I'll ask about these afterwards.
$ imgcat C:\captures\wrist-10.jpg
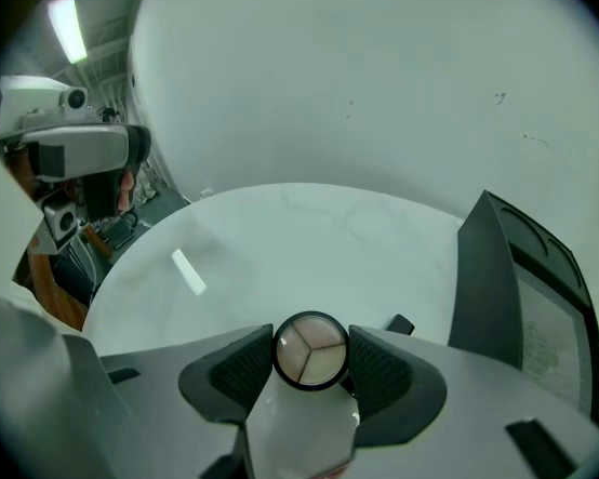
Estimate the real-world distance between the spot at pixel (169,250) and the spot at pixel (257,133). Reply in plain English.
From the spot at pixel (169,250) to the spot at pixel (257,133) it is 40.1 centimeters.
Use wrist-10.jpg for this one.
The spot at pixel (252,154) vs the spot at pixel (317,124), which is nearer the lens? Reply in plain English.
Of the spot at pixel (252,154) and the spot at pixel (317,124), the lower depth value goes to the spot at pixel (317,124).
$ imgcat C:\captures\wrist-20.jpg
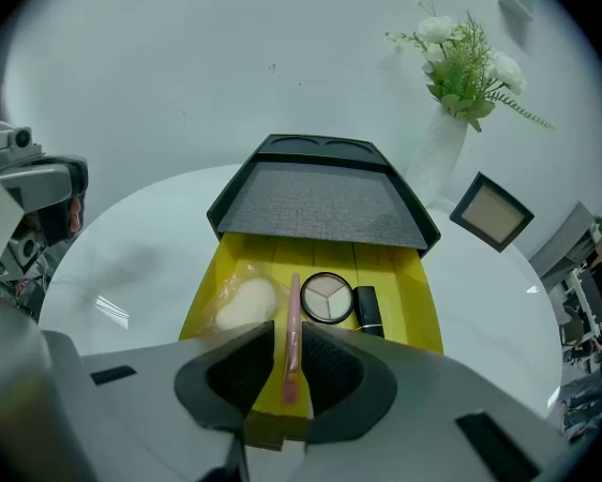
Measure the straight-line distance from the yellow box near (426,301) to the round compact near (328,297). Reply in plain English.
The distance from the yellow box near (426,301) to the round compact near (328,297) is 8.8 centimeters.
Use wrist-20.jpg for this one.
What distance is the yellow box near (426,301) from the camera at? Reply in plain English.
The yellow box near (426,301) has a depth from the camera of 11.7 centimeters.
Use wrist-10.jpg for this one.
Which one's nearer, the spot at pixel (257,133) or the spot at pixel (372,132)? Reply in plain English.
Comparing the spot at pixel (257,133) and the spot at pixel (372,132), the smaller distance from the camera belongs to the spot at pixel (372,132).
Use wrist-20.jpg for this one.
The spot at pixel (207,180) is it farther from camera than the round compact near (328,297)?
Yes
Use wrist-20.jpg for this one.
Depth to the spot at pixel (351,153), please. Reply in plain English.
The camera depth at the spot at pixel (351,153) is 23.3 centimeters.
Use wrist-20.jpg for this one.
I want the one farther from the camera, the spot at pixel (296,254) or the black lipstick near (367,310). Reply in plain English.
Between the spot at pixel (296,254) and the black lipstick near (367,310), the one lying at greater depth is the spot at pixel (296,254).
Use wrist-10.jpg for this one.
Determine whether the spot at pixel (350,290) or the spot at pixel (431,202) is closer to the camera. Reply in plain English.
Between the spot at pixel (350,290) and the spot at pixel (431,202), the lens is nearest to the spot at pixel (350,290).
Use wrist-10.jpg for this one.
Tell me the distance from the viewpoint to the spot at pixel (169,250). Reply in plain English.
The spot at pixel (169,250) has a depth from the camera of 23.2 centimeters.
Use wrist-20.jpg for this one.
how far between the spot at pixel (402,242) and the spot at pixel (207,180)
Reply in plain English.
The actual distance between the spot at pixel (402,242) and the spot at pixel (207,180) is close to 37.6 centimeters.
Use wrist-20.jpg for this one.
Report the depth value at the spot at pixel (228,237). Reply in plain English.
In camera coordinates, the spot at pixel (228,237) has a depth of 15.1 centimeters.
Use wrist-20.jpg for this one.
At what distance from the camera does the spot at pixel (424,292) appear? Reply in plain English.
The camera is separated from the spot at pixel (424,292) by 12.2 centimeters.
